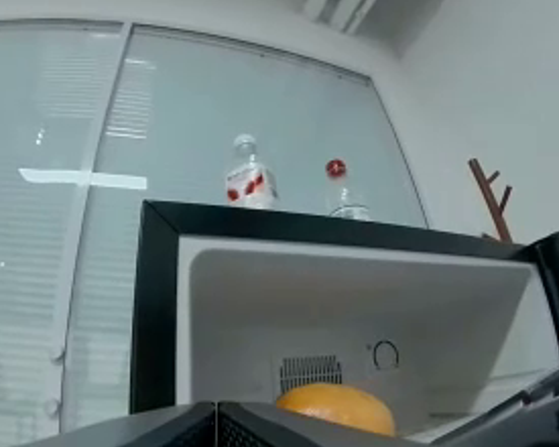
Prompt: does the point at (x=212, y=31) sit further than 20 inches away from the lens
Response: Yep.

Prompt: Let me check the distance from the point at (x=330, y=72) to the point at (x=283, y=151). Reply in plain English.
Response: Best guess: 23.5 inches.

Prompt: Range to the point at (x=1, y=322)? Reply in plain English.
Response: The point at (x=1, y=322) sits about 17.6 inches away.

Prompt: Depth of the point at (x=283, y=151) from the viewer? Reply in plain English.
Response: About 37.8 inches.

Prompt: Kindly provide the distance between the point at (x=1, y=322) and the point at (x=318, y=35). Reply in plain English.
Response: approx 65.7 inches

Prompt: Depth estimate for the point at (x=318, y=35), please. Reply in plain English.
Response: 55.8 inches, roughly.

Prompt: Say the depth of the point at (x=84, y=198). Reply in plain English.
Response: Maybe 25.1 inches.

